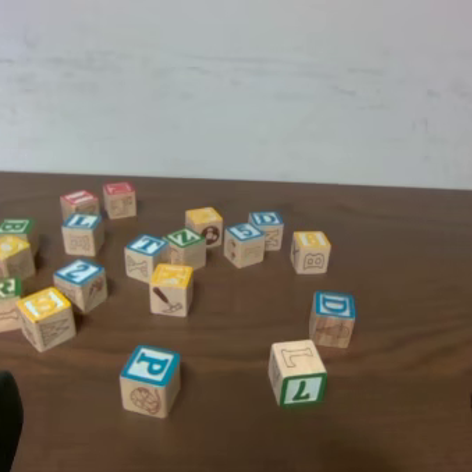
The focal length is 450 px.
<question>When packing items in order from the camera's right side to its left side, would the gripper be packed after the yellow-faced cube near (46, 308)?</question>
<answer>no</answer>
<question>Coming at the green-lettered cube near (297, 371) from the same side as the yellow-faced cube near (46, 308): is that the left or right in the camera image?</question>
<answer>left</answer>
